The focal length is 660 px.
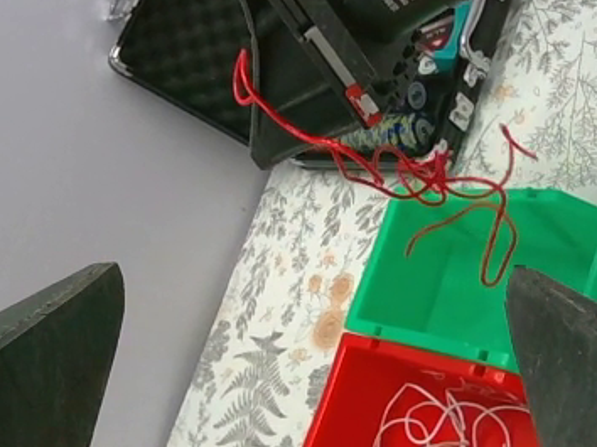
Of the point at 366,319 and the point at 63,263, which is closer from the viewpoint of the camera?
the point at 366,319

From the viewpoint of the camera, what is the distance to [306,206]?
0.73 meters

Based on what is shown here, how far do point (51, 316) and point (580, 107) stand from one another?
510 mm

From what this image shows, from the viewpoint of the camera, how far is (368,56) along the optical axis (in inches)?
10.69

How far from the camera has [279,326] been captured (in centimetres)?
67.4

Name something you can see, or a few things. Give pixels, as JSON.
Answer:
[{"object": "strand dangling", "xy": [444, 189]}]

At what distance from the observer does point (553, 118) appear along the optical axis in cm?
54.2

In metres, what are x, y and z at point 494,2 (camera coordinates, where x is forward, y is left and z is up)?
(0.605, -0.184, 0.207)

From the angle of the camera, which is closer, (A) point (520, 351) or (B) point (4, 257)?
(A) point (520, 351)

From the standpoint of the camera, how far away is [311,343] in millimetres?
632

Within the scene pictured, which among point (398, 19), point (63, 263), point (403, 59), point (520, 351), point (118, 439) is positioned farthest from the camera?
point (118, 439)

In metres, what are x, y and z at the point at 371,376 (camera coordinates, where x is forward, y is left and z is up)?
(0.502, -0.056, -0.116)

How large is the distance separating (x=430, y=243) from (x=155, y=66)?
33.8 centimetres

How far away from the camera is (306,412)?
0.60 meters

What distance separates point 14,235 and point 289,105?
39.6 centimetres

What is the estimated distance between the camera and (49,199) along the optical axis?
0.64m

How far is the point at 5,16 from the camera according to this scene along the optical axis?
0.61 metres

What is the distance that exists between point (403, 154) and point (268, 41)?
32.3 centimetres
